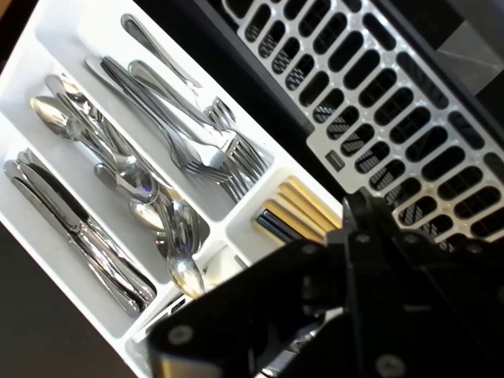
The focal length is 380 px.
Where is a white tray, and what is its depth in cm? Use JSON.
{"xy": [73, 30], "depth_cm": 40.3}
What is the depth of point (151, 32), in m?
0.385
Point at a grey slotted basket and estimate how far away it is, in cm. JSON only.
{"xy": [399, 142], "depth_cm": 19.6}
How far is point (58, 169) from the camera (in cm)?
40.1
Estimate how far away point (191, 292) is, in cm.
37.2
